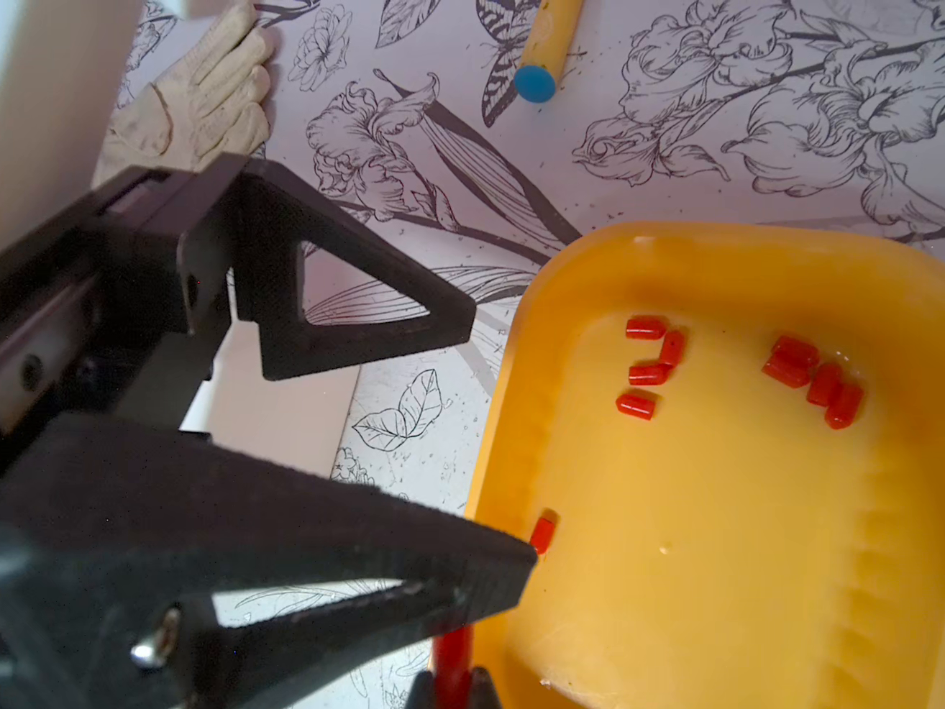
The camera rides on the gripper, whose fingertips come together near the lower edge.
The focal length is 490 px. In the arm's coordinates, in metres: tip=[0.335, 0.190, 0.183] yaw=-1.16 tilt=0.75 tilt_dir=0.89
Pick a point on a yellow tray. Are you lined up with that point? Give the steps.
Yellow tray: pixel (723, 657)
Spot straight below the gripper: (451, 700)
Error right in the image ≈ 0.062 m
Error up in the image ≈ -0.024 m (measured parallel to the ground, though from here the point appears above the landing spot)
Image right, in the arm's axes = (cos(yaw), sin(yaw)) = (cos(-1.16), sin(-1.16)) = (0.399, -0.917)
Image up, in the arm's axes = (-sin(yaw), cos(yaw)) = (0.917, 0.399)
Move = error right * image right + error up * image up = 0.062 * (0.399, -0.917) + (-0.024) * (0.917, 0.399) = (0.003, -0.066) m
New position = tip + move = (0.335, 0.190) + (0.003, -0.066) = (0.338, 0.124) m
Distance to move = sqrt(0.003^2 + (-0.066)^2) = 0.066 m
Lined up (within 0.02 m)? 0.066 >= 0.02, so no
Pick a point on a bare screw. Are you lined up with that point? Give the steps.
Bare screw: pixel (152, 651)
Spot straight below the gripper: (451, 700)
Error right in the image ≈ -0.029 m
Error up in the image ≈ 0.015 m
Image right, in the arm's axes = (cos(yaw), sin(yaw)) = (cos(-1.16), sin(-1.16)) = (0.399, -0.917)
Image up, in the arm's axes = (-sin(yaw), cos(yaw)) = (0.917, 0.399)
Move = error right * image right + error up * image up = -0.029 * (0.399, -0.917) + 0.015 * (0.917, 0.399) = (0.002, 0.033) m
New position = tip + move = (0.335, 0.190) + (0.002, 0.033) = (0.337, 0.223) m
Distance to move = sqrt(0.002^2 + 0.033^2) = 0.033 m
Lined up (within 0.02 m)? 0.033 >= 0.02, so no
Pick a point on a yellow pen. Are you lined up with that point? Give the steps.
Yellow pen: pixel (545, 40)
Spot straight below the gripper: (451, 700)
Error right in the image ≈ -0.005 m (measured parallel to the ground, though from here the point appears right of the landing spot)
Error up in the image ≈ 0.281 m
Image right, in the arm's axes = (cos(yaw), sin(yaw)) = (cos(-1.16), sin(-1.16)) = (0.399, -0.917)
Image up, in the arm's axes = (-sin(yaw), cos(yaw)) = (0.917, 0.399)
Move = error right * image right + error up * image up = -0.005 * (0.399, -0.917) + 0.281 * (0.917, 0.399) = (0.256, 0.117) m
New position = tip + move = (0.335, 0.190) + (0.256, 0.117) = (0.591, 0.307) m
Distance to move = sqrt(0.256^2 + 0.117^2) = 0.281 m
Lined up (within 0.02 m)? 0.281 >= 0.02, so no
